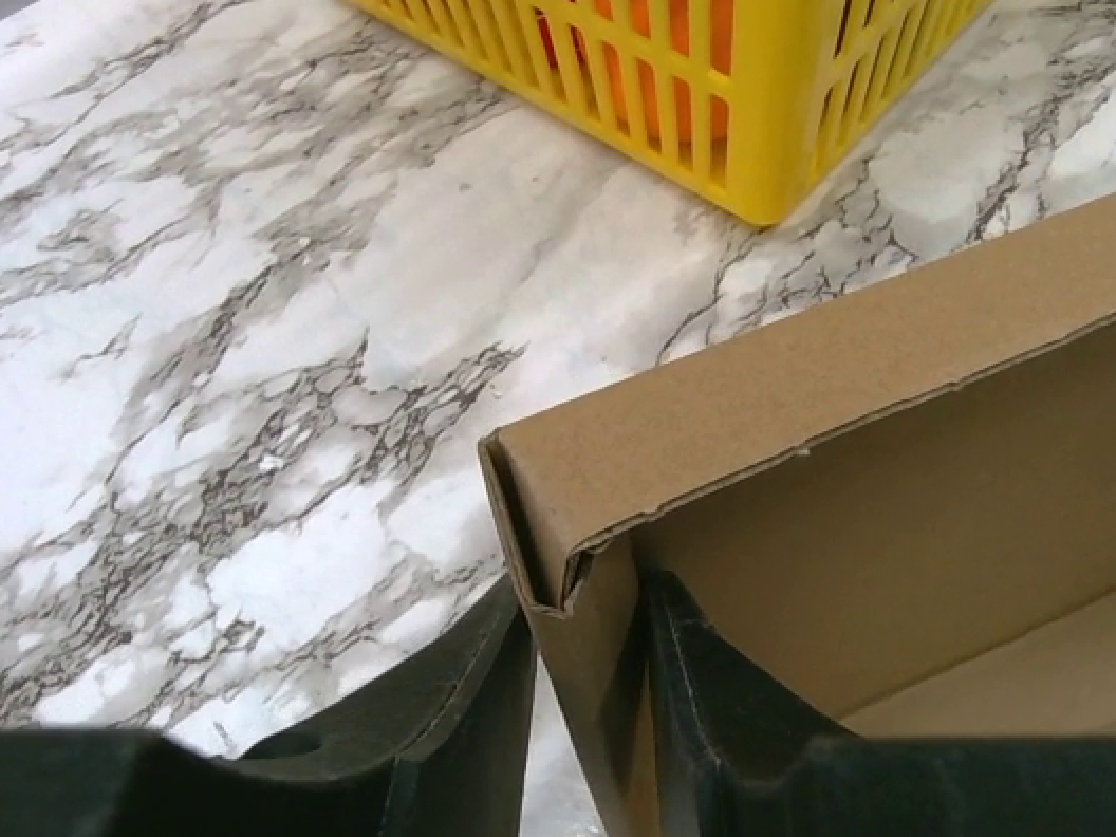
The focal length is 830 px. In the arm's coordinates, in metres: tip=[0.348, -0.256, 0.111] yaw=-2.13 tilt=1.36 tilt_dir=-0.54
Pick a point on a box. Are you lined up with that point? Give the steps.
Box: at (962, 495)
Spot straight below the gripper: (591, 590)
Error right in the picture ≈ 0.076 m
Error up in the picture ≈ 0.027 m
Picture right, in the arm's axes = (cos(yaw), sin(yaw)) = (cos(-2.13), sin(-2.13)) = (-0.531, -0.848)
Picture up, in the arm's axes = (-sin(yaw), cos(yaw)) = (0.848, -0.531)
Move = error right × picture right + error up × picture up = 0.076 × (-0.531, -0.848) + 0.027 × (0.848, -0.531) = (-0.017, -0.079) m
New position = tip + move = (0.348, -0.256) + (-0.017, -0.079) = (0.331, -0.335) m
Distance to move = √((-0.017)² + (-0.079)²) = 0.081 m
Lined up (within 0.02 m)? 0.081 ≥ 0.02, so no
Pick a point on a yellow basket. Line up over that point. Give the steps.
Yellow basket: at (736, 79)
Spot straight below the gripper: (591, 590)
Error right in the picture ≈ 0.036 m
Error up in the picture ≈ 0.156 m
Picture right, in the arm's axes = (cos(yaw), sin(yaw)) = (cos(-2.13), sin(-2.13)) = (-0.531, -0.848)
Picture up, in the arm's axes = (-sin(yaw), cos(yaw)) = (0.848, -0.531)
Move = error right × picture right + error up × picture up = 0.036 × (-0.531, -0.848) + 0.156 × (0.848, -0.531) = (0.113, -0.113) m
New position = tip + move = (0.348, -0.256) + (0.113, -0.113) = (0.461, -0.369) m
Distance to move = √(0.113² + (-0.113)²) = 0.160 m
Lined up already (within 0.02 m)? 0.160 ≥ 0.02, so no
